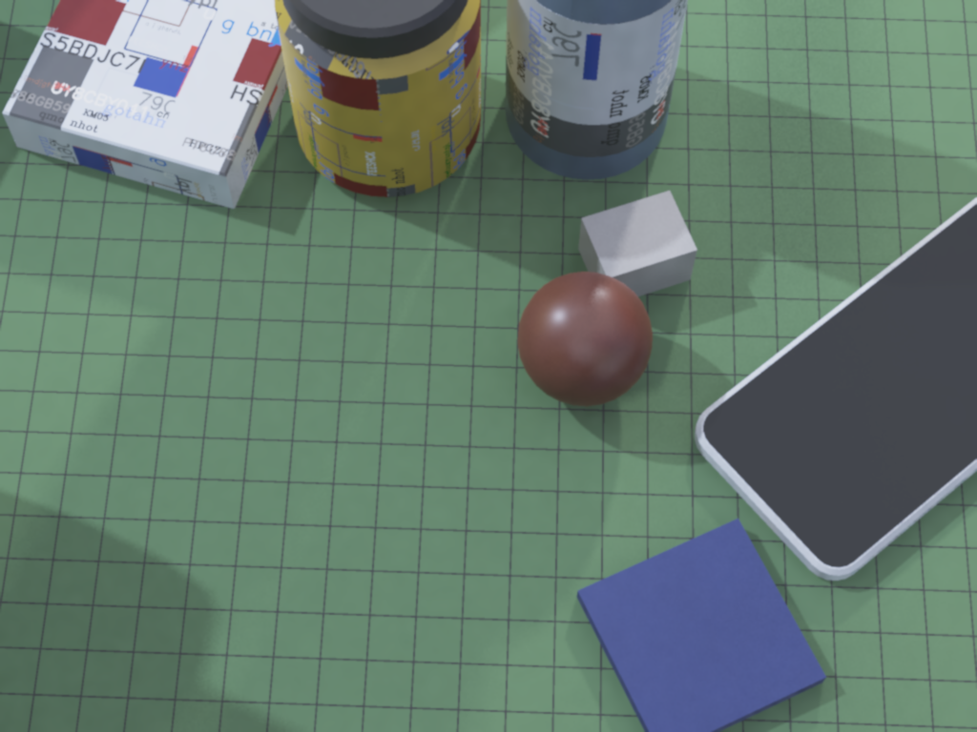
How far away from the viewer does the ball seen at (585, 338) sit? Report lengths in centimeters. 55.4cm.
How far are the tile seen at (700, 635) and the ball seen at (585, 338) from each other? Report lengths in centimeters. 9.7cm.
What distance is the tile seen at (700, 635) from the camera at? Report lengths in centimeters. 55.0cm.
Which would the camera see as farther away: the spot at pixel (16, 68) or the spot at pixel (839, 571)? The spot at pixel (16, 68).
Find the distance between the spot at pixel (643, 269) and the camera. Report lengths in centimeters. 58.8cm.
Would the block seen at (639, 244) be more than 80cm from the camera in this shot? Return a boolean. False
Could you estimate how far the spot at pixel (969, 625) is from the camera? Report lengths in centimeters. 55.8cm.
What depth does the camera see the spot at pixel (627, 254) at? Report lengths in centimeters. 58.8cm.
